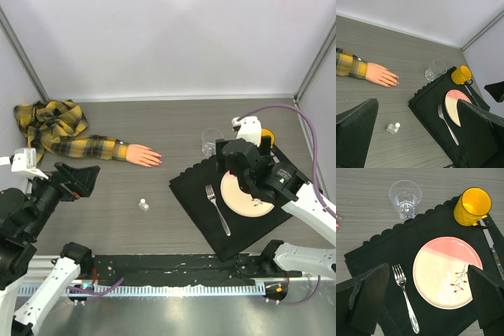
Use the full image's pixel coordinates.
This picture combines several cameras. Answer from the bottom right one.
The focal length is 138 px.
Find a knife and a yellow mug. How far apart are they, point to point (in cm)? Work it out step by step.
Knife: pixel (493, 252), depth ≈ 43.9 cm
Yellow mug: pixel (472, 206), depth ≈ 43.1 cm
Gap across the image ≈ 16.2 cm
Depth gap = 43.9 − 43.1 = 0.8 cm
Distance = √(gap across the image² + depth gap²) = √(16.2² + 0.8²) = 16.2 cm
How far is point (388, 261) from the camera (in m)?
0.389
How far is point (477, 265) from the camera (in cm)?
41.7
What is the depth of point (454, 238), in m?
0.421
